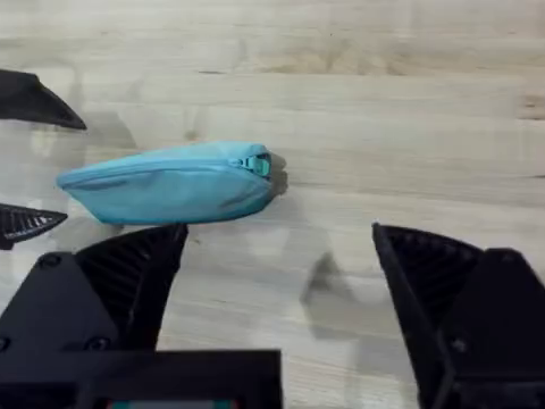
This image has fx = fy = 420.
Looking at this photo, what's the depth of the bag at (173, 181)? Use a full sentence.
The depth of the bag at (173, 181) is 41.9 centimeters.
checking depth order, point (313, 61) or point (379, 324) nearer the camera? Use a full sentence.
For point (313, 61) versus point (379, 324), closer to the camera is point (379, 324).
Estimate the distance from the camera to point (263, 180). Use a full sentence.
From the look of it, point (263, 180) is 42.9 centimeters from the camera.
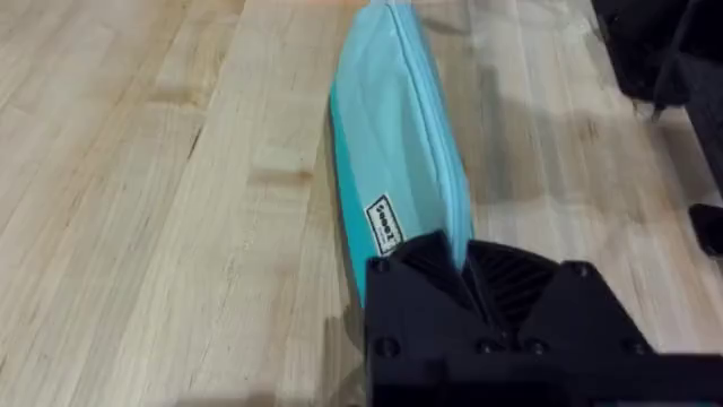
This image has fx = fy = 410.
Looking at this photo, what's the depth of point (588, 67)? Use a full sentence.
The depth of point (588, 67) is 41.9 centimeters.
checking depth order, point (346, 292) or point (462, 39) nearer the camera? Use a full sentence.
For point (346, 292) versus point (462, 39), closer to the camera is point (346, 292).
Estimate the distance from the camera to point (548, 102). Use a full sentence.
From the look of it, point (548, 102) is 38.6 centimeters from the camera.
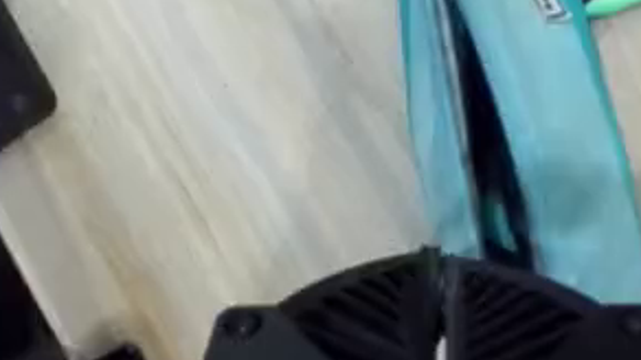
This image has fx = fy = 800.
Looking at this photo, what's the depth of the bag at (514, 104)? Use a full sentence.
The depth of the bag at (514, 104) is 28.4 centimeters.
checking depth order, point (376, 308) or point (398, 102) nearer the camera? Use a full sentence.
For point (376, 308) versus point (398, 102), closer to the camera is point (376, 308).
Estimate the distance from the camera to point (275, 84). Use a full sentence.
From the look of it, point (275, 84) is 41.5 centimeters from the camera.
